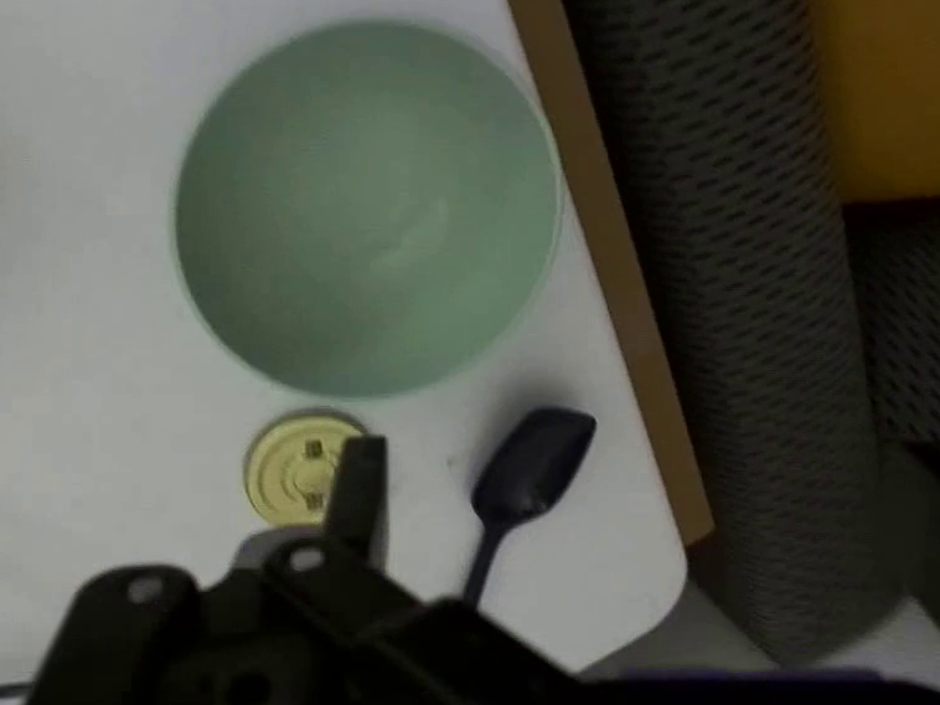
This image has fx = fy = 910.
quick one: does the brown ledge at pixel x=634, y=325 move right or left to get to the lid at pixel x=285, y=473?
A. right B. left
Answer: B
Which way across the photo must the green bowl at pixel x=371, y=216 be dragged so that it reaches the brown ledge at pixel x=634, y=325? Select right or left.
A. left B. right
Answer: B
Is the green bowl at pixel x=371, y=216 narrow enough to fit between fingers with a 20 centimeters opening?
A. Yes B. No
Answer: A
